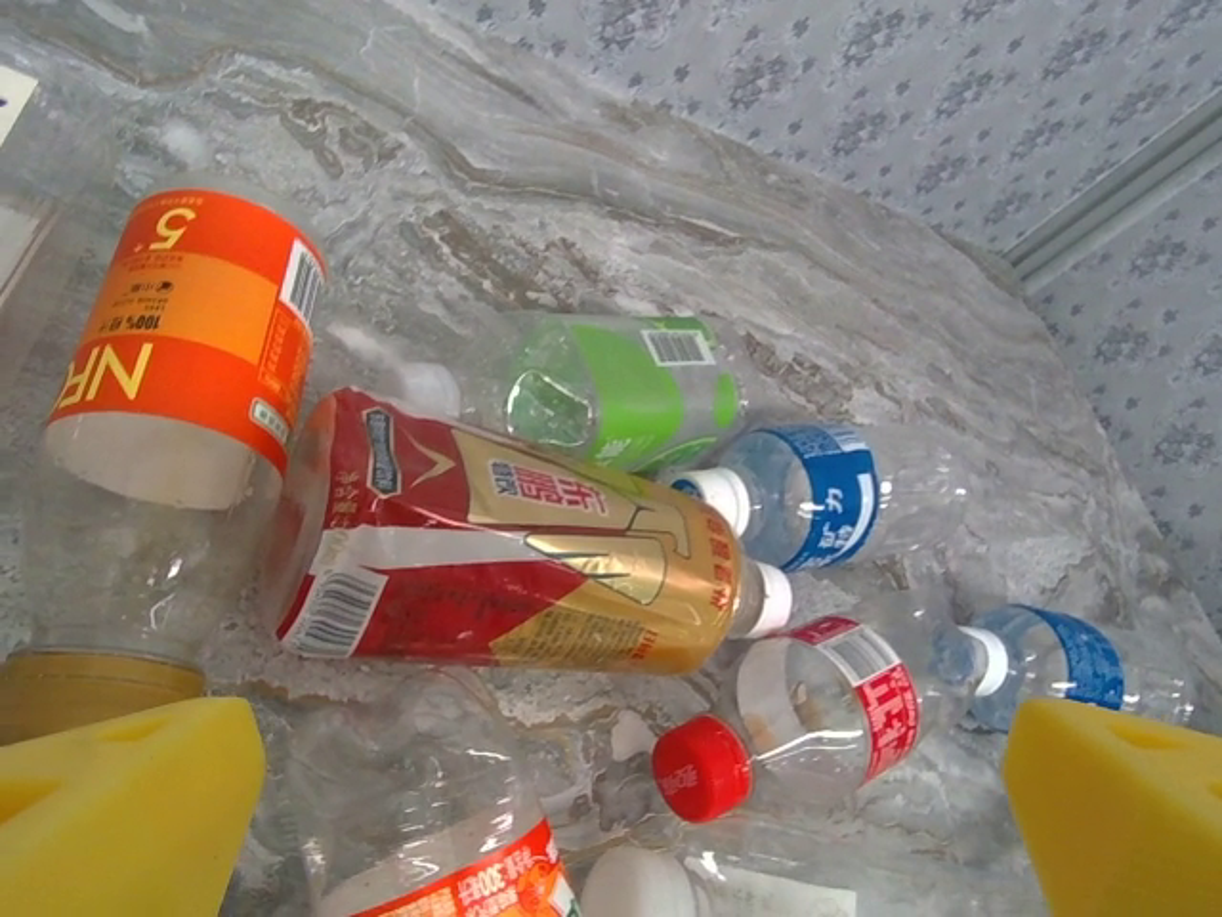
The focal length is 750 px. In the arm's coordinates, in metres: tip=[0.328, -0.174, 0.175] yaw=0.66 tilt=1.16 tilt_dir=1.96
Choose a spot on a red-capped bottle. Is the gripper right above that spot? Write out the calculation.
Red-capped bottle: at (823, 709)
Going straight down, the gripper lands at: (366, 861)
Gap right in the picture: about 0.146 m
Gap up in the picture: about 0.060 m
Picture right, in the arm's axes = (cos(yaw), sin(yaw)) = (cos(0.66), sin(0.66)) = (0.790, 0.613)
Picture up, in the arm's axes = (-sin(yaw), cos(yaw)) = (-0.613, 0.790)
Move = gap right * picture right + gap up * picture up = 0.146 * (0.790, 0.613) + 0.060 * (-0.613, 0.790) = (0.079, 0.137) m
Goal = tip + move = (0.328, -0.174) + (0.079, 0.137) = (0.407, -0.037) m
Distance to move = sqrt(0.079^2 + 0.137^2) = 0.158 m
Lined up (within 0.02 m)? 0.158 >= 0.02, so no
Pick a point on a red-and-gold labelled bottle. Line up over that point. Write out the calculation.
Red-and-gold labelled bottle: at (516, 554)
Going straight down, the gripper lands at: (366, 861)
Gap right in the picture: about 0.018 m
Gap up in the picture: about 0.072 m
Picture right, in the arm's axes = (cos(yaw), sin(yaw)) = (cos(0.66), sin(0.66)) = (0.790, 0.613)
Picture up, in the arm's axes = (-sin(yaw), cos(yaw)) = (-0.613, 0.790)
Move = gap right * picture right + gap up * picture up = 0.018 * (0.790, 0.613) + 0.072 * (-0.613, 0.790) = (-0.030, 0.068) m
Goal = tip + move = (0.328, -0.174) + (-0.030, 0.068) = (0.298, -0.106) m
Distance to move = sqrt((-0.030)^2 + 0.068^2) = 0.074 m
Lined up to begin with (within 0.02 m)? 0.074 >= 0.02, so no
